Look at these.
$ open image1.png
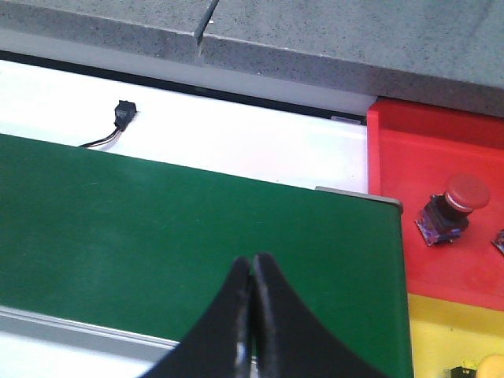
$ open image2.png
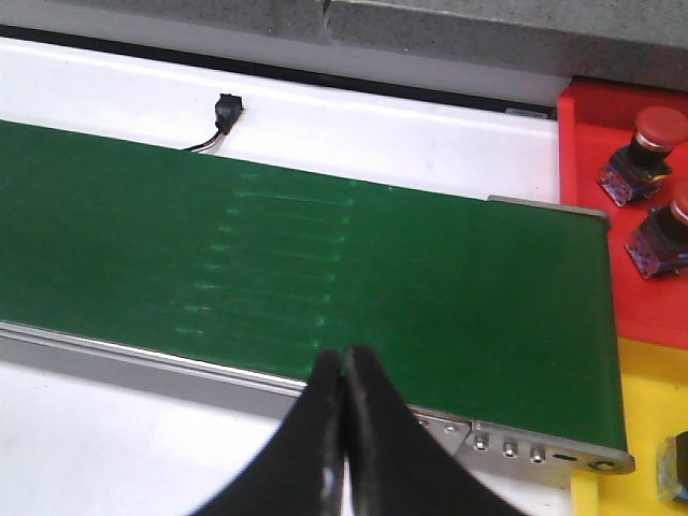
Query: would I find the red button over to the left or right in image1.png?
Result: right
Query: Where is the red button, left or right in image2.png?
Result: right
